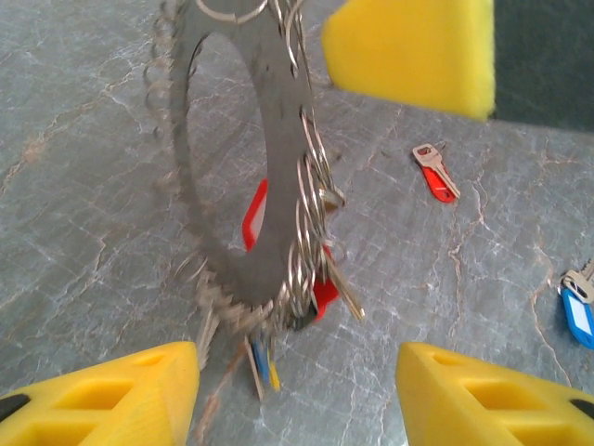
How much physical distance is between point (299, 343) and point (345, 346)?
2.7 centimetres

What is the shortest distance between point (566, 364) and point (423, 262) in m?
0.113

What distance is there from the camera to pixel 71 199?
0.671 ft

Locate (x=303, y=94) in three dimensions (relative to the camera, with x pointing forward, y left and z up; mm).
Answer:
(93, -3, 33)

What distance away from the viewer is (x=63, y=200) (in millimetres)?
203

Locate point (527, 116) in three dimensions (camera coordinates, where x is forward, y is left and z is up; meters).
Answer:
(0.066, -0.043, 0.020)

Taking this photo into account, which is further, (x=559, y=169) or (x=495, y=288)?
(x=559, y=169)

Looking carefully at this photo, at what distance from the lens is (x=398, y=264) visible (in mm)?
242

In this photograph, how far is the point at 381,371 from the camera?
8.02 inches

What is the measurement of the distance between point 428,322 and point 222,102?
0.685 feet

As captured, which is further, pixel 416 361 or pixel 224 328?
pixel 224 328

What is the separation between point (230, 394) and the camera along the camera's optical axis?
178mm

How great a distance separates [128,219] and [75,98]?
0.098 meters

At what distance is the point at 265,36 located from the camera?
95 millimetres

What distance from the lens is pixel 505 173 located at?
1.043ft

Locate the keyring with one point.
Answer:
(246, 280)

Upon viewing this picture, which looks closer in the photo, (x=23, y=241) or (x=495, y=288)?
(x=23, y=241)

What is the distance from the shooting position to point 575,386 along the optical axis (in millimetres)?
232
